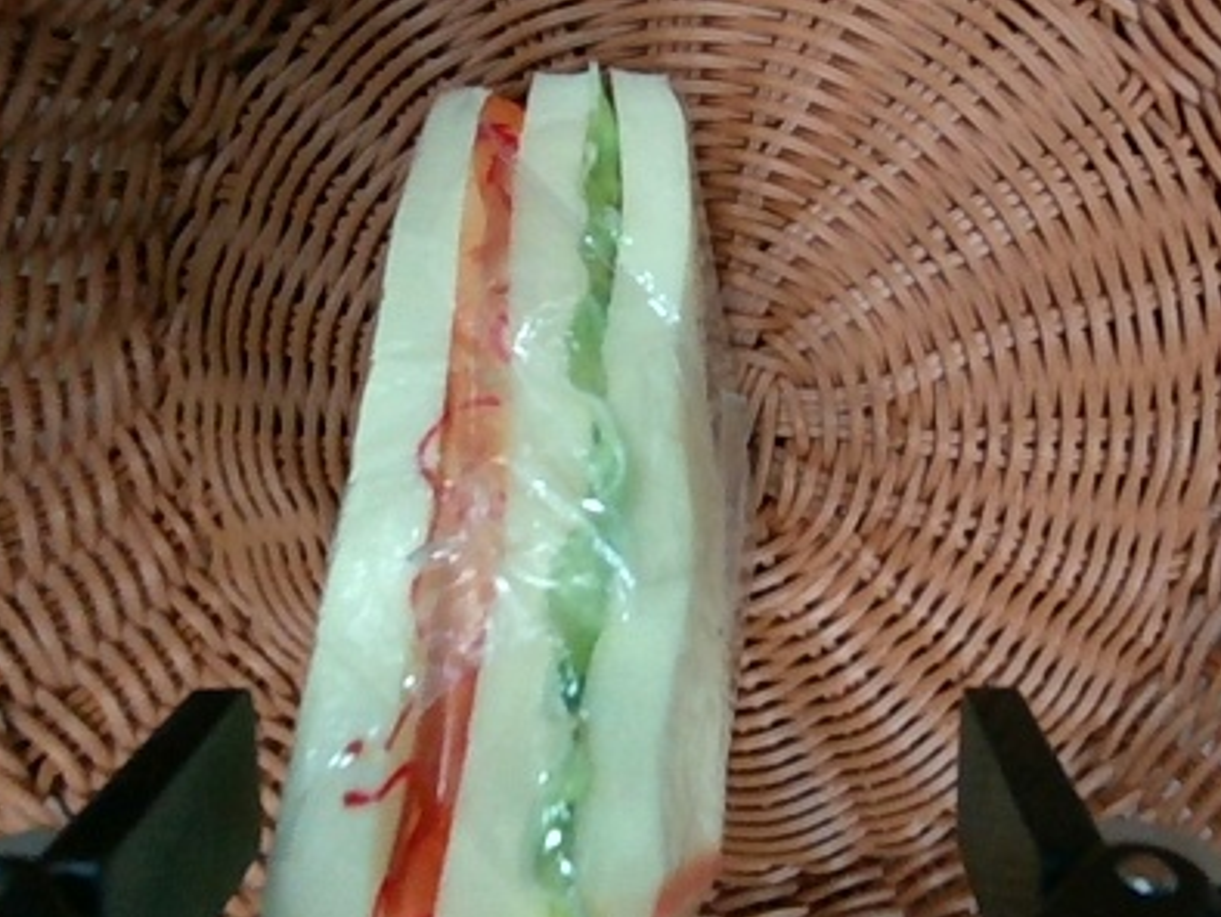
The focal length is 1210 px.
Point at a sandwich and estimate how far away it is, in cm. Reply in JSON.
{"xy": [531, 574], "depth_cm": 15.5}
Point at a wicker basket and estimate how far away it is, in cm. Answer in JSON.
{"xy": [1151, 233], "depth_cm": 23.0}
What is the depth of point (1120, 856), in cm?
10.8
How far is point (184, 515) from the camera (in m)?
0.255
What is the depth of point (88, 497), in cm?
23.6
